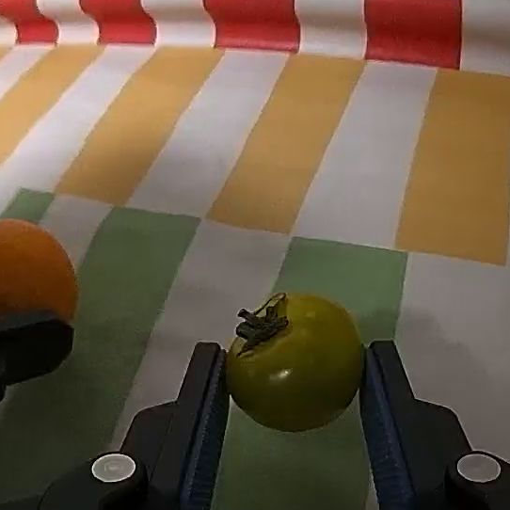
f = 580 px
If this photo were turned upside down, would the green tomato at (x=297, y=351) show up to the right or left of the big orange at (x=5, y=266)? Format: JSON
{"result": "left"}

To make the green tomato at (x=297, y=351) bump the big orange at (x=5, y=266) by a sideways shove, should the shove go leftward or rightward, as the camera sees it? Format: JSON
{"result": "leftward"}

